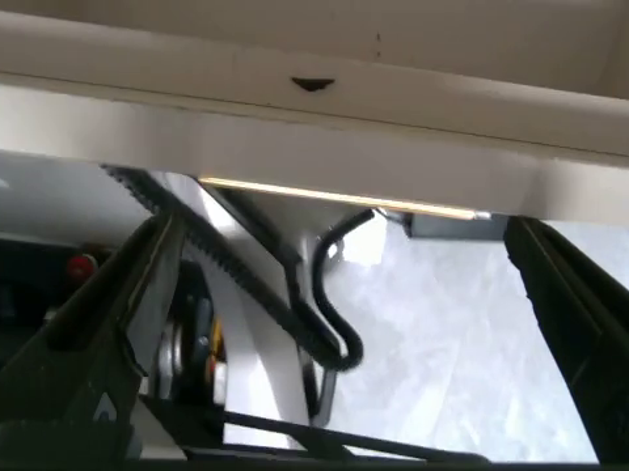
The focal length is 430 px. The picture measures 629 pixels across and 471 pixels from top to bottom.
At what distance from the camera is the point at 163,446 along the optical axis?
261mm

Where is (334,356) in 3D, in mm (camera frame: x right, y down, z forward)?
(24, 145, 514)

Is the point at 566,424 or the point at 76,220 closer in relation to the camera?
the point at 76,220

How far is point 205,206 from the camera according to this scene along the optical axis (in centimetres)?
42.6

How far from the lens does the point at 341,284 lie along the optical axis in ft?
2.44

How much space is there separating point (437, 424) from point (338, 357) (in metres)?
0.47

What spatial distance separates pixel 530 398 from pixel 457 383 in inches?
5.83

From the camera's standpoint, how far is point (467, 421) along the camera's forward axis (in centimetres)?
86.1

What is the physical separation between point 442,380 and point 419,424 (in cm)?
12.2

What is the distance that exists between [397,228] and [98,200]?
440mm

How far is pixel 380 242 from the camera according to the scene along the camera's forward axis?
719 mm

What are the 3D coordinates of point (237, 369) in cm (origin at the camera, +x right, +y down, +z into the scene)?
(-9.2, 16.0, 51.1)

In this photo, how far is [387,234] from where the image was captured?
71.3cm

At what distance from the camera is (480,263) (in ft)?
2.38

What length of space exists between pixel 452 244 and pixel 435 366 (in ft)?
0.82

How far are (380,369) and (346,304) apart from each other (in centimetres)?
15.9

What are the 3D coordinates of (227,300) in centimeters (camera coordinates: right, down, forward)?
(-9.5, 7.0, 46.6)

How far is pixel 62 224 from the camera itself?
0.45 metres

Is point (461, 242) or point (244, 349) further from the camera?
point (461, 242)

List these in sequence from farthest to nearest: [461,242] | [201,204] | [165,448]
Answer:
[461,242] > [201,204] > [165,448]

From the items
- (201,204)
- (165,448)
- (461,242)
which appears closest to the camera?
(165,448)

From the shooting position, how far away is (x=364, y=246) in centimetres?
72.3
